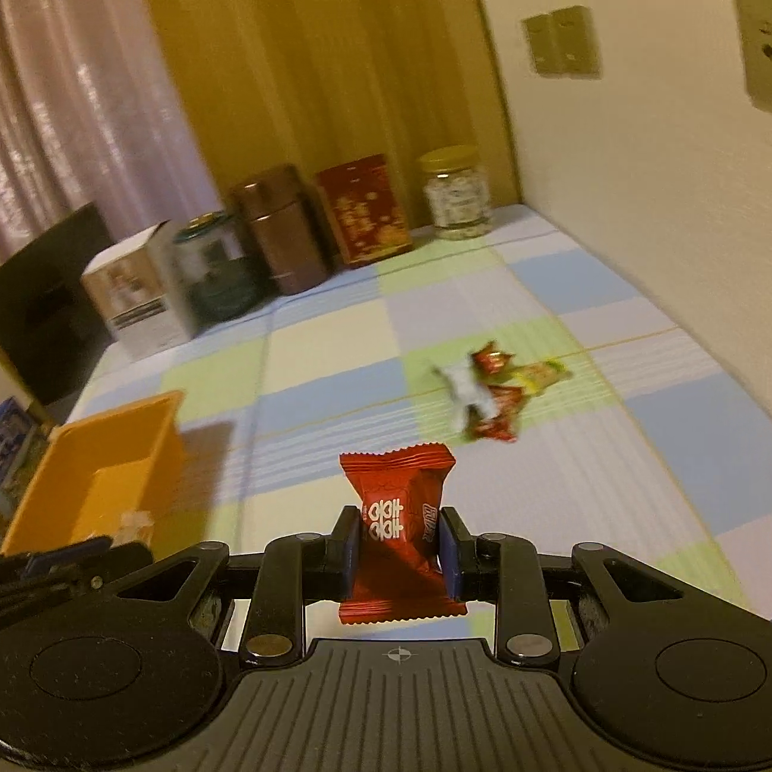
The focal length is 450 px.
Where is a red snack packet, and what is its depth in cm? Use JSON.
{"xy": [398, 582], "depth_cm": 12.9}
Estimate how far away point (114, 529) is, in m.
0.398
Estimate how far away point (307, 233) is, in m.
0.633
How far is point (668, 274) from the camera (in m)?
0.392
